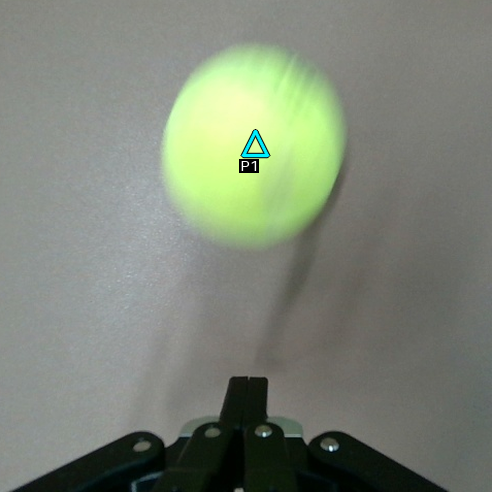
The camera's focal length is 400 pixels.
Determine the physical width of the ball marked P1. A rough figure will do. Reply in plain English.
77 millimetres

